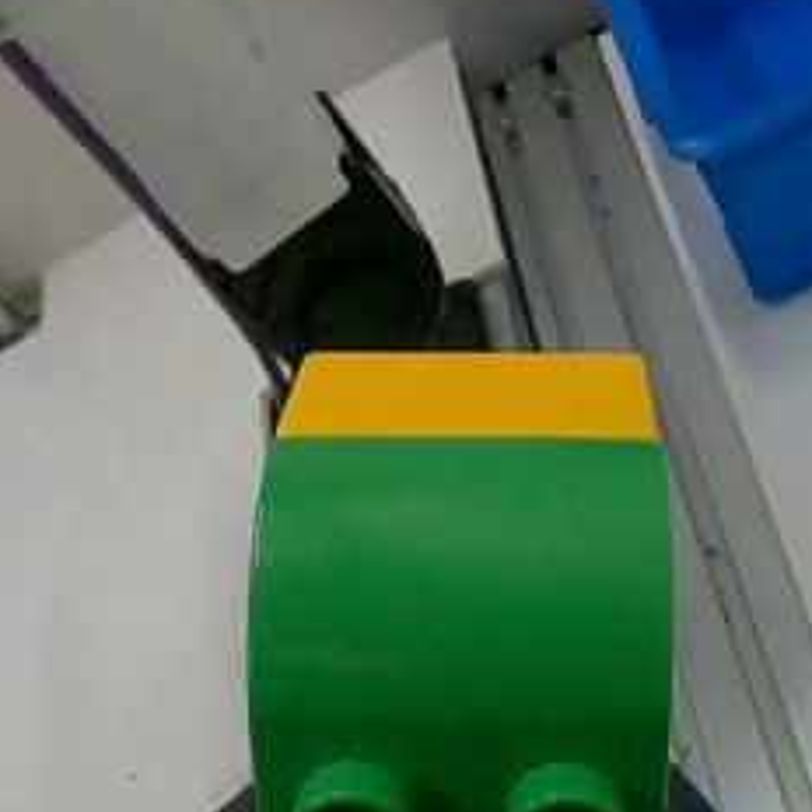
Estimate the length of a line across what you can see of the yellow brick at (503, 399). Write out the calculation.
Real size ≈ 3.0 cm
Endpoints: (288, 399), (652, 399)
Size in pixels = 652 - 288 = 364 px
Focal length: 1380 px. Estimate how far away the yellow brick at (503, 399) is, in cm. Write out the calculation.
Depth = focal length * real size / size in pixels = 1380 * 3.0 / 364 = 11.4 cm
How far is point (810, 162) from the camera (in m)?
0.477
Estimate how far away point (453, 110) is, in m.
0.682
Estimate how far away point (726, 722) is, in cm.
45.0
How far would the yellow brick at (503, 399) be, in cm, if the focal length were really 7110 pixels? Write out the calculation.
Depth = focal length * real size / size in pixels = 7110 * 3.0 / 364 = 58.6 cm
